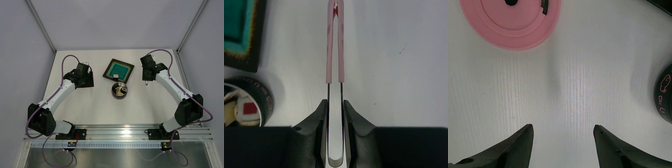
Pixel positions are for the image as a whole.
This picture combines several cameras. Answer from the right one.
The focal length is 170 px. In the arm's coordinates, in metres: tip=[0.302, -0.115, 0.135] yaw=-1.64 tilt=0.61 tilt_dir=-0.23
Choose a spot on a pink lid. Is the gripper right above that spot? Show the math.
Pink lid: at (511, 18)
Spot straight below the gripper: (556, 98)
Gap right in the picture ~ -0.059 m
Gap up in the picture ~ 0.108 m
Picture right, in the arm's axes = (cos(yaw), sin(yaw)) = (cos(-1.64), sin(-1.64)) = (-0.069, -0.998)
Picture up, in the arm's axes = (-sin(yaw), cos(yaw)) = (0.998, -0.069)
Move = gap right * picture right + gap up * picture up = -0.059 * (-0.069, -0.998) + 0.108 * (0.998, -0.069) = (0.112, 0.051) m
Goal = tip + move = (0.302, -0.115) + (0.112, 0.051) = (0.414, -0.064) m
Distance to move = sqrt(0.112**2 + 0.051**2) = 0.123 m
Lined up (within 0.02 m)? 0.123 >= 0.02, so no
